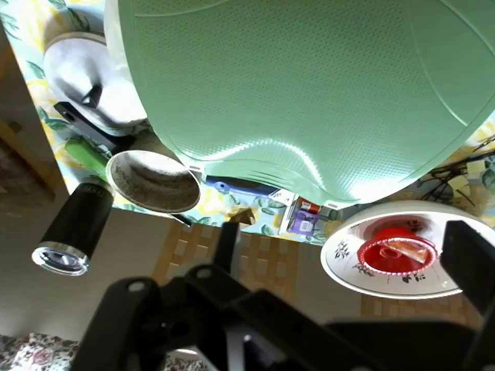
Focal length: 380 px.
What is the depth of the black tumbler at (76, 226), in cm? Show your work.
True size ≈ 8.3 cm
Endpoints: (57, 214), (98, 240)
Apparent size = √((98 − 57)² + (240 − 214)²) = 49 px
Depth = focal length × true size / apparent size = 380 × 8.3 / 49 = 64.4 cm
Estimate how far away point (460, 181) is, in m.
0.601
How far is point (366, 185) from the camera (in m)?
0.313
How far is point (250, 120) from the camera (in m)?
0.290
